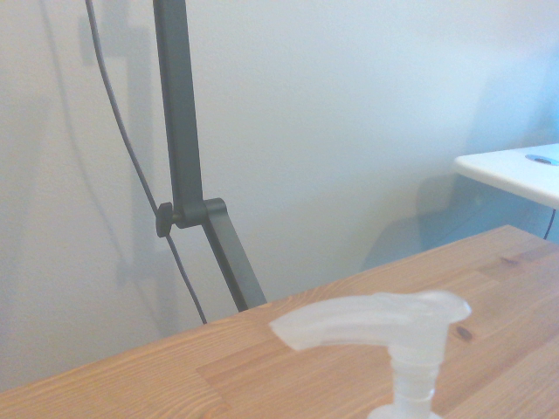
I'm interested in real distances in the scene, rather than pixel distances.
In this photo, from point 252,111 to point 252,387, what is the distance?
47.0 centimetres

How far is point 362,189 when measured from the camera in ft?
3.157

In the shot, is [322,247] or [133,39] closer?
[133,39]

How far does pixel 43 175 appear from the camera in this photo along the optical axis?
591mm

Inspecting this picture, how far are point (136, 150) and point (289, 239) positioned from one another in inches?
12.81

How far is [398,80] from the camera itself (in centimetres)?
92.1

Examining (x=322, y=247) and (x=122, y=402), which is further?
(x=322, y=247)

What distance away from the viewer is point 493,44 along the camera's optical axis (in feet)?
3.504

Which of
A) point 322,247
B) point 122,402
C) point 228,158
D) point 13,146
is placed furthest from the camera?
point 322,247

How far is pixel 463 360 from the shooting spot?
41.8 centimetres

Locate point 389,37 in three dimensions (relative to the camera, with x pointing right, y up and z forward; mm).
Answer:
(185, 292, 870)

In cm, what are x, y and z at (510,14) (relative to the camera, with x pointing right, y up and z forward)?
(46.8, 40.5, 106.8)

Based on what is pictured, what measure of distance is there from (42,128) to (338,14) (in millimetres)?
450

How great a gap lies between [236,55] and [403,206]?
519 mm

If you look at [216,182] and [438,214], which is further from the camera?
[438,214]

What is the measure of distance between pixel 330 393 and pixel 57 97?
42.6 cm

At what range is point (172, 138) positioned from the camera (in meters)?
0.508

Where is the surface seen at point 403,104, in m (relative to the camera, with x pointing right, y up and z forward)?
(0.226, 0.201, 0.953)

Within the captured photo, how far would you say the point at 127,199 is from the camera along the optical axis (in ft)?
2.182

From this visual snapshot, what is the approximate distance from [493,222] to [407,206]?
38.4cm

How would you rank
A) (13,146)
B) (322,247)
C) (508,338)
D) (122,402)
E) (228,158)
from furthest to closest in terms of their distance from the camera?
(322,247)
(228,158)
(13,146)
(508,338)
(122,402)

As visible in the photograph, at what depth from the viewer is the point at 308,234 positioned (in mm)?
911

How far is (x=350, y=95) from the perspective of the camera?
858 mm
